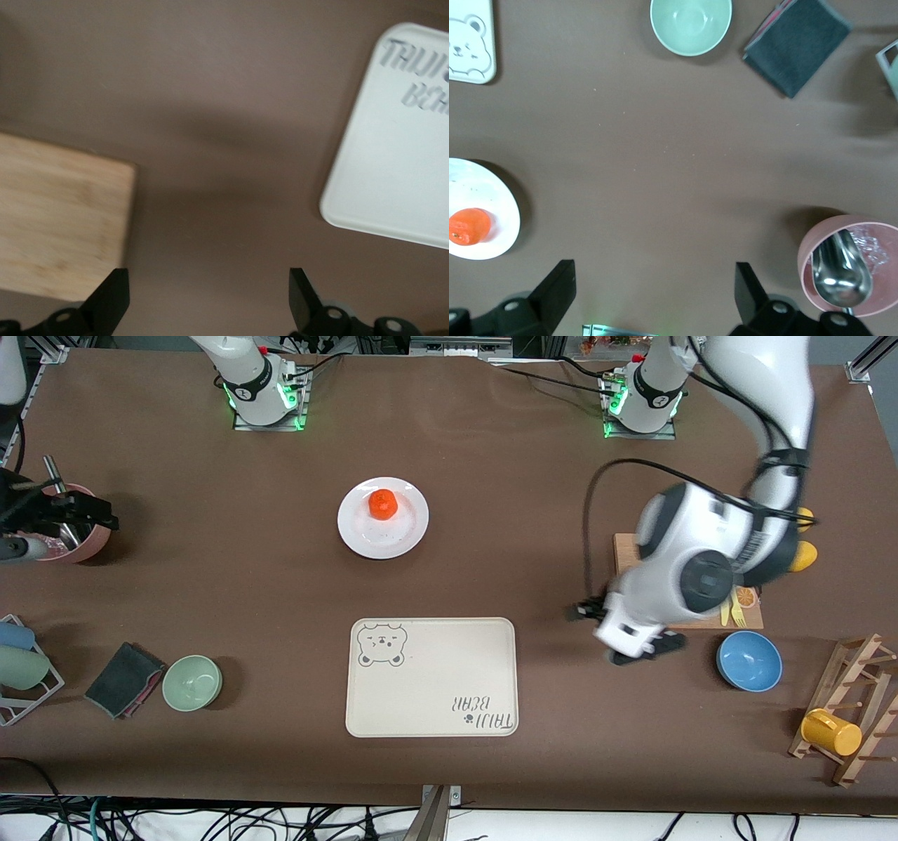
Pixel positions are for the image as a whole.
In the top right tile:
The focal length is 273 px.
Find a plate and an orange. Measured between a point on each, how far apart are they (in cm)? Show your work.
Plate: pixel (498, 210), depth ≈ 57.0 cm
Orange: pixel (468, 226), depth ≈ 52.6 cm
Difference across the image ≈ 3.9 cm
Depth difference = 57.0 − 52.6 = 4.4 cm
Distance = √(difference across the image² + depth difference²) = √(3.9² + 4.4²) = 5.9 cm
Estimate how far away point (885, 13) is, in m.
0.43
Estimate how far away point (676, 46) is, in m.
0.44
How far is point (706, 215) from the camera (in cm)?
55.5
